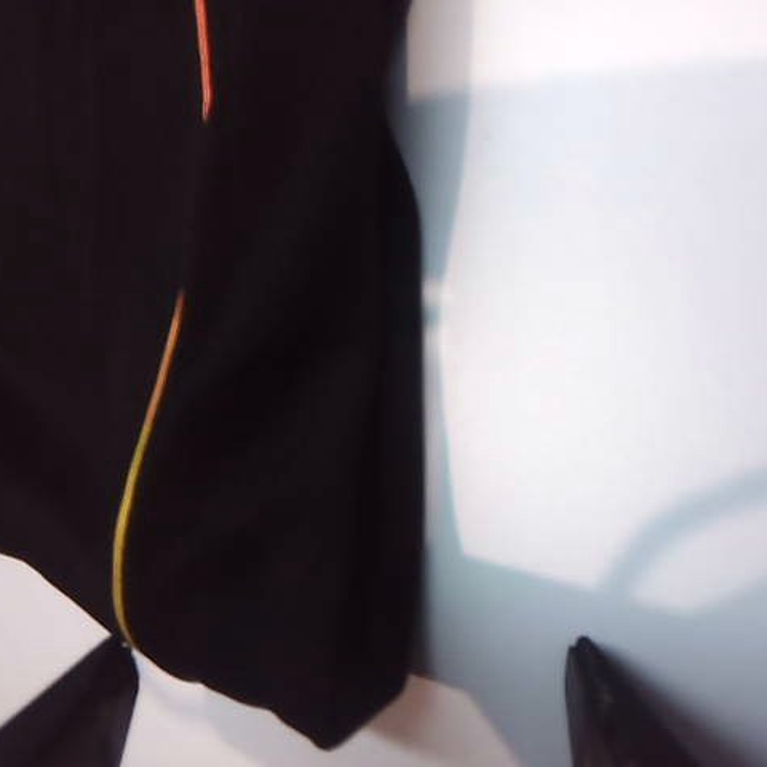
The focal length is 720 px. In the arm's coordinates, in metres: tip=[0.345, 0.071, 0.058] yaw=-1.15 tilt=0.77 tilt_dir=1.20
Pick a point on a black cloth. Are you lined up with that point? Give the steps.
Black cloth: pixel (307, 427)
Going straight down, the gripper lands at: (478, 600)
Gap right in the picture: about -0.024 m
Gap up in the picture: about 0.028 m
Picture right, in the arm's axes = (cos(yaw), sin(yaw)) = (cos(-1.15), sin(-1.15)) = (0.408, -0.913)
Picture up, in the arm's axes = (-sin(yaw), cos(yaw)) = (0.913, 0.408)
Move = gap right * picture right + gap up * picture up = -0.024 * (0.408, -0.913) + 0.028 * (0.913, 0.408) = (0.016, 0.033) m
Goal = tip + move = (0.345, 0.071) + (0.016, 0.033) = (0.361, 0.104) m
Distance to move = sqrt(0.016^2 + 0.033^2) = 0.037 m
Lined up (within 0.02 m)? 0.037 >= 0.02, so no
